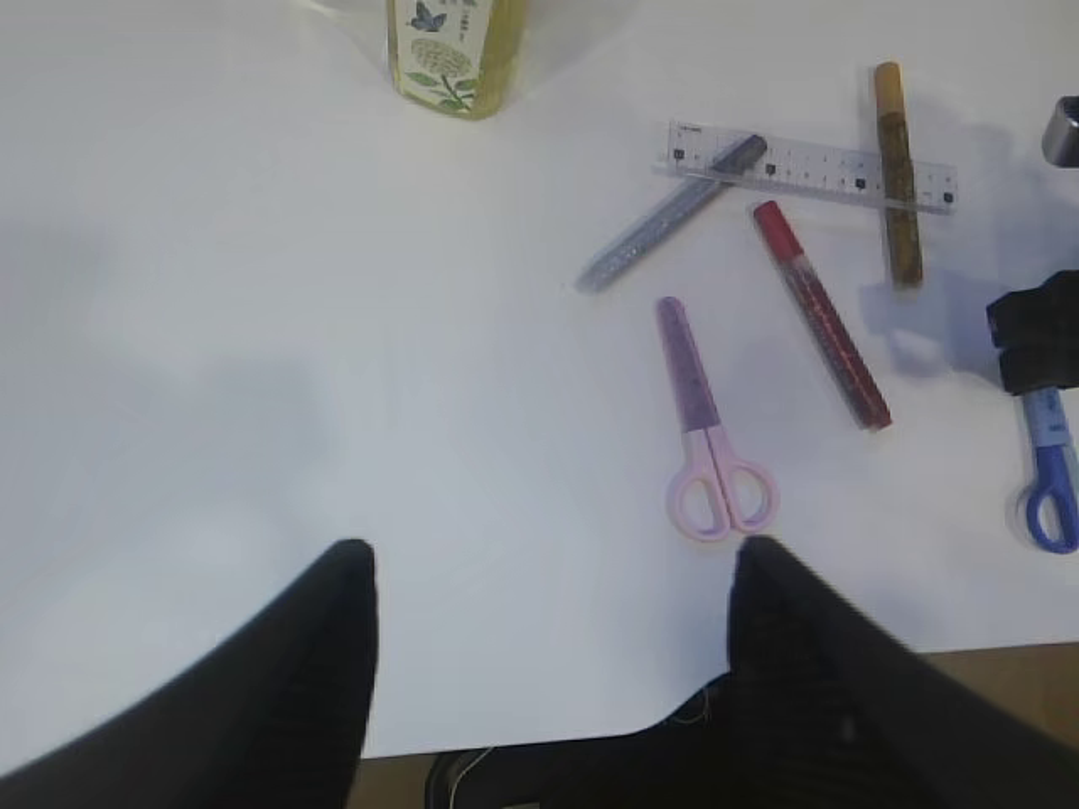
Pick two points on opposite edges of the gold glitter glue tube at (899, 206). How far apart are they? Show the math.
Real span ≈ 12.9 cm
Edge pixels: (887, 63), (907, 286)
Span in pixels = √((907 - 887)² + (286 - 63)²) = 224 px
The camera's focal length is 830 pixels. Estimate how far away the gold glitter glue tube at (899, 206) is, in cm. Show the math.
Distance from the camera = focal length · real span / span in pixels = 830 · 12.9 / 224 = 47.8 cm
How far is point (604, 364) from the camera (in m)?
0.411
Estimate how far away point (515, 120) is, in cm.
43.3
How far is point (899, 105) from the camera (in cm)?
45.7
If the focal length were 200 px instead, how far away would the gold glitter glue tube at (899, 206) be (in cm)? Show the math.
Distance from the camera = focal length · real span / span in pixels = 200 · 12.9 / 224 = 11.5 cm
